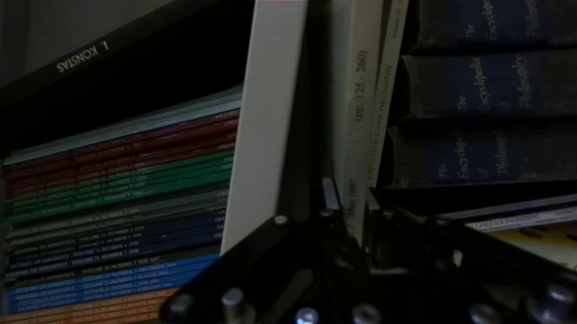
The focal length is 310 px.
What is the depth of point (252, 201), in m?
0.150
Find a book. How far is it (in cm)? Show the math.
Position in the image: (441, 155)
Endpoints: (387, 158), (571, 149)
Size in the image = √((571 − 387)² + (158 − 149)²) = 184 px
Actual size ≈ 12.8 cm
Depth = focal length × actual size ÷ size in the image = 310 × 12.8 ÷ 184 = 21.6 cm
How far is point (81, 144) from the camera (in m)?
0.273
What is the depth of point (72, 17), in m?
0.448
